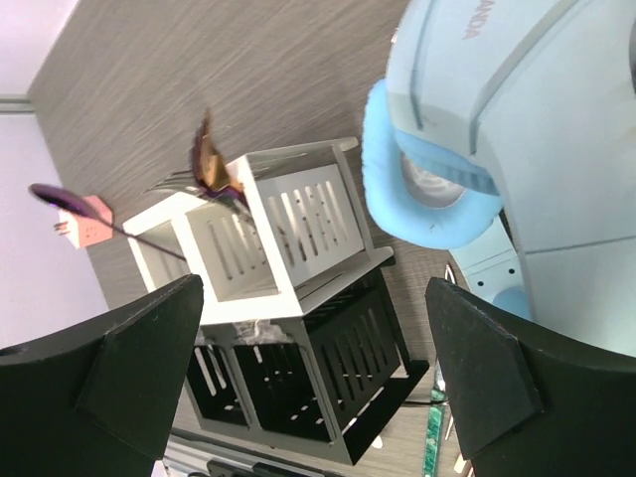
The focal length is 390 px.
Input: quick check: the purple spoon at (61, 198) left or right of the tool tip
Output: I'm going with left.
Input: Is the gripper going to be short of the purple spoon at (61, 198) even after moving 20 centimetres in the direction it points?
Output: No.
